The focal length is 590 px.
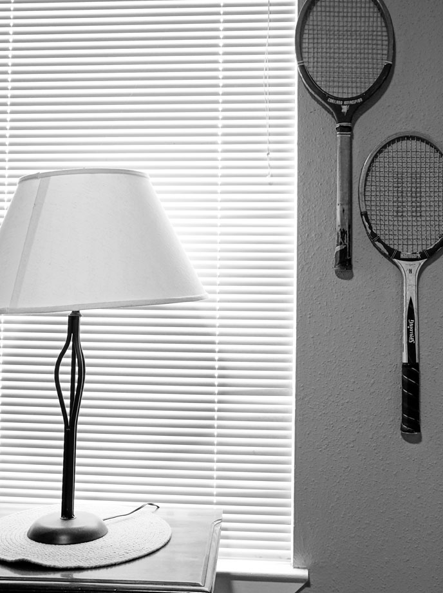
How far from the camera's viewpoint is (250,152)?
159cm

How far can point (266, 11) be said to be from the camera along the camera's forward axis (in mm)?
1590

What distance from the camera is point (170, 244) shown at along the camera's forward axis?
1.13 m

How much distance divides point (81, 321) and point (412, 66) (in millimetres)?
1095

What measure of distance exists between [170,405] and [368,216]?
71 cm

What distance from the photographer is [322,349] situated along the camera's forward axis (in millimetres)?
1526

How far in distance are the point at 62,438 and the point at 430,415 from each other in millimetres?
958

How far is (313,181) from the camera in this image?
1.54 metres

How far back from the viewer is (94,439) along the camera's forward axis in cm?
160

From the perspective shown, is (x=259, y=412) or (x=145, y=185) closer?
(x=145, y=185)

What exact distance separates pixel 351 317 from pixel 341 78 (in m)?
0.61

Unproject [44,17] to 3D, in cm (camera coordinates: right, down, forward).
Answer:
(-49, -78, 162)

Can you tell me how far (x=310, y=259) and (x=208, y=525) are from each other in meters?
0.69

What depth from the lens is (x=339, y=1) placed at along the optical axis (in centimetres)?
152

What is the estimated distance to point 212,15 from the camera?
1.60 meters

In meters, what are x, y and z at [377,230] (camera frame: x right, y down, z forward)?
(0.39, -0.17, 1.49)

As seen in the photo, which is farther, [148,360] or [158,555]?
[148,360]

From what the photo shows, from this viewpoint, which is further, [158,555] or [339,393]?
[339,393]

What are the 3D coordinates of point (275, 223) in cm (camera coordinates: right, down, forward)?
(15, -20, 158)

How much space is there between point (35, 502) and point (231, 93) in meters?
1.22

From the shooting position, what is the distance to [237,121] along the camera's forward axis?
1.59m
